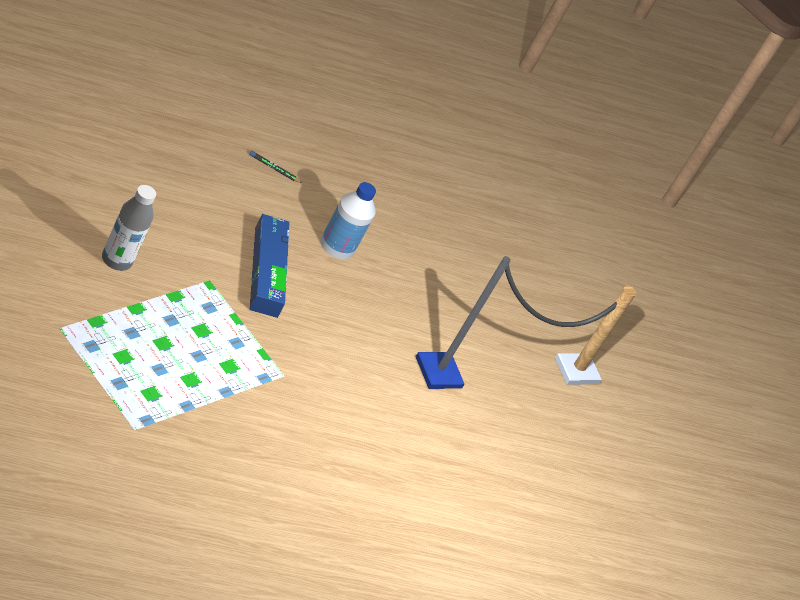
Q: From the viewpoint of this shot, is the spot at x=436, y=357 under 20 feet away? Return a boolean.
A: True
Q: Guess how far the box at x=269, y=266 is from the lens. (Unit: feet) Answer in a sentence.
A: The camera sees the box at x=269, y=266 at a depth of 12.8 feet.
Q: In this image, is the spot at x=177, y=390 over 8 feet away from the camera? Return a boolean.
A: True
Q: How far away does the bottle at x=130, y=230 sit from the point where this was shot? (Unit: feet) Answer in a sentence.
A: The z-distance from the camera to the bottle at x=130, y=230 is 12.4 feet.
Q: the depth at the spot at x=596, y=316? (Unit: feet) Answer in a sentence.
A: Seen from the camera, the spot at x=596, y=316 lies at a depth of 13.0 feet.
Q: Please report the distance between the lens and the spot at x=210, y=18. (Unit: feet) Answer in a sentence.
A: The spot at x=210, y=18 lies at roughly 14.2 feet from the camera.
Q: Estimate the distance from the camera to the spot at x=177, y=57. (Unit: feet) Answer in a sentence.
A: Along the camera's viewing axis, the spot at x=177, y=57 is 13.9 feet out.
